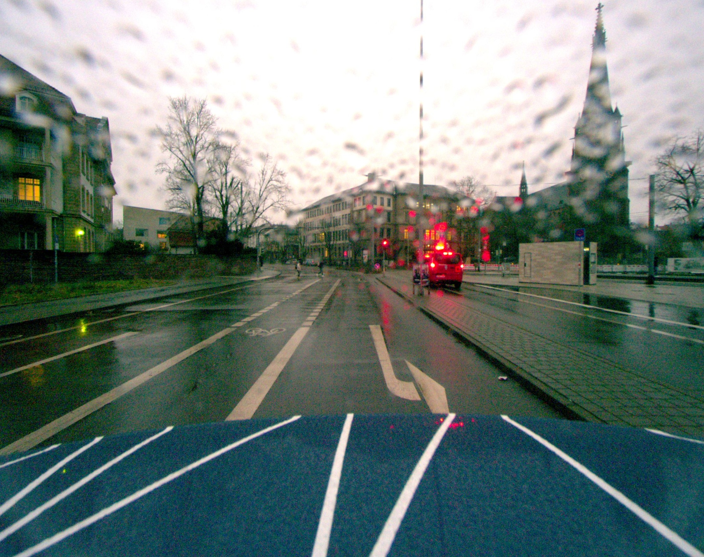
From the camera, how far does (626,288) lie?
18.2 metres

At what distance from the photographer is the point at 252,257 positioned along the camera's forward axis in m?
39.6

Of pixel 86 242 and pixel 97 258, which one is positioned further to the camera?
pixel 86 242

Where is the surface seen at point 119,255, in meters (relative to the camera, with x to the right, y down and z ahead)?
(-18.67, -1.91, 24.06)

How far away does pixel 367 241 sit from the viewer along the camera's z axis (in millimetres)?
77453

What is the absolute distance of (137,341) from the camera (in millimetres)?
6827

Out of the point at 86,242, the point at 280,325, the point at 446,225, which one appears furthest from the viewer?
the point at 446,225

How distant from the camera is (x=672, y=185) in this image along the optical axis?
40.9 meters

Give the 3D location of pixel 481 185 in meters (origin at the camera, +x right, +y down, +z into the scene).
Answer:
(28.75, -20.73, 65.76)

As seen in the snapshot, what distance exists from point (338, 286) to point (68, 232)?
30.7 m

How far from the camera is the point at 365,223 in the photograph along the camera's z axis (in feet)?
256

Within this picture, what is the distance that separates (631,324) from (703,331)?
128 centimetres

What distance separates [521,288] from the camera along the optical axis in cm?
1823

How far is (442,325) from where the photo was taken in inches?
284

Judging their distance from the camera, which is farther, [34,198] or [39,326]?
[34,198]

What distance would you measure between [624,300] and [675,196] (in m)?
53.1

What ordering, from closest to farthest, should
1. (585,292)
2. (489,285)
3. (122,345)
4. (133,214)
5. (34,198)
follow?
(122,345) < (585,292) < (489,285) < (34,198) < (133,214)

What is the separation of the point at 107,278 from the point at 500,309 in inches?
1091

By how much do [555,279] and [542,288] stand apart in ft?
3.36

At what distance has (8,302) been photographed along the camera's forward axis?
11.5m

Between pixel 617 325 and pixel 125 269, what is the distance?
30385 millimetres

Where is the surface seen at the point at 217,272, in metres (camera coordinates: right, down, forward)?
(-14.44, -0.71, 32.36)

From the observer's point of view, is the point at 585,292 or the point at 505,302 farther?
the point at 585,292
